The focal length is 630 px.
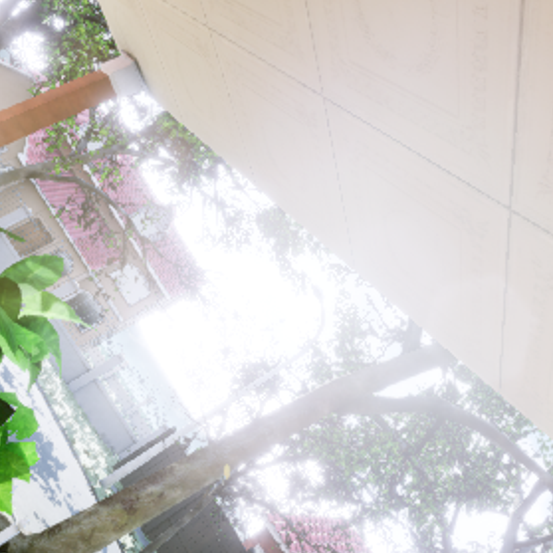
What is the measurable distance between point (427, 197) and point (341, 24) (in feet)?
2.15

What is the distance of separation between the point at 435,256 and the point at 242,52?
1.37 m

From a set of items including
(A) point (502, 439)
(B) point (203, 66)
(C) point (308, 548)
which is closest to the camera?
(B) point (203, 66)

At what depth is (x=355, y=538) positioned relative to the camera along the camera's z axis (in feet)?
98.1

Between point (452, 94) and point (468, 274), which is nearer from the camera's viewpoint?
point (452, 94)

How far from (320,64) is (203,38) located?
117 cm

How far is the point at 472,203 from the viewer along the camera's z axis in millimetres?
2008

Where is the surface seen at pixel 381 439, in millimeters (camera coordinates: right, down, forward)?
(2228, 3346, 12818)

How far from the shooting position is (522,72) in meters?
1.54

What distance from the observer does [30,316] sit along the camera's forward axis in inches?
171

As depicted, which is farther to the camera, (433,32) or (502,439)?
(502,439)

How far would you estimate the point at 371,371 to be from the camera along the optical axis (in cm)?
963

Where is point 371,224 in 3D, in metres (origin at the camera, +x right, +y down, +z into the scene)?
(0.43, -0.23, 2.76)

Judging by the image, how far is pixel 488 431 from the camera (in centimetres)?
982

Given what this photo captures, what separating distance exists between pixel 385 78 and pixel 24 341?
302 cm

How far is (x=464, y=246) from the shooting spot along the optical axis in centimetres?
218

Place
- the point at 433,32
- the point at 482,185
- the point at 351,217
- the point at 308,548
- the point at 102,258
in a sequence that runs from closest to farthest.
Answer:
the point at 433,32 → the point at 482,185 → the point at 351,217 → the point at 308,548 → the point at 102,258

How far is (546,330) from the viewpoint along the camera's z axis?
6.58ft

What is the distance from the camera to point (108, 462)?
25210 millimetres

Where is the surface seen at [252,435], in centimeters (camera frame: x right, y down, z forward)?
(-28, 227, 913)

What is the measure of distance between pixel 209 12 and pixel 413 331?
8138mm

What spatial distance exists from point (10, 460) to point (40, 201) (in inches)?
1392

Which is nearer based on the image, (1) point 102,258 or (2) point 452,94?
(2) point 452,94
